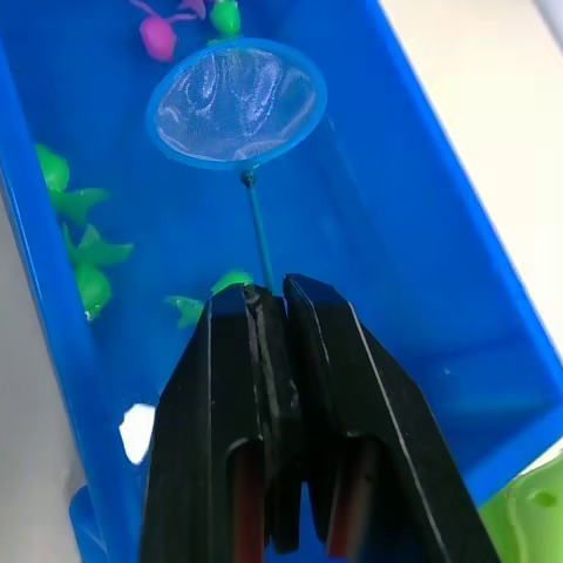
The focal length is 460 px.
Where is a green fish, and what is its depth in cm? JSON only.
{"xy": [92, 251], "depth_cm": 18.4}
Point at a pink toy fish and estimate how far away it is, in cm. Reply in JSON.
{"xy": [157, 34], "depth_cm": 22.2}
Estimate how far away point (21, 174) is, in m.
0.123
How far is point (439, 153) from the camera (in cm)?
20.0
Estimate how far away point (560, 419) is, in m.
0.180
